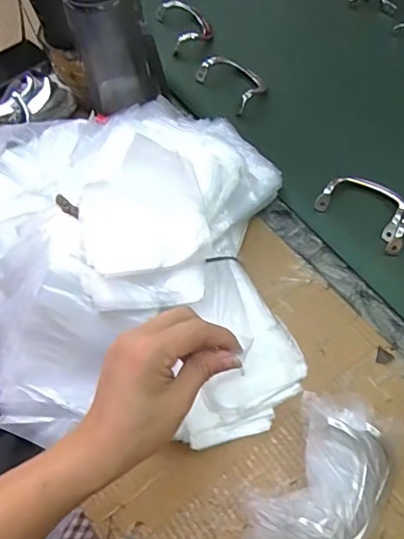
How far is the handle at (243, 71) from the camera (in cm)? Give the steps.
Edges: (204, 59), (251, 99)
Physical span ≈ 8.4 cm
Apparent span = sqrt((251 - 204)^2 + (99 - 59)^2) = 62 px
Focal length ≈ 490 px
Distance = focal length * physical span / apparent span = 490 * 8.4 / 62 = 66.4 cm
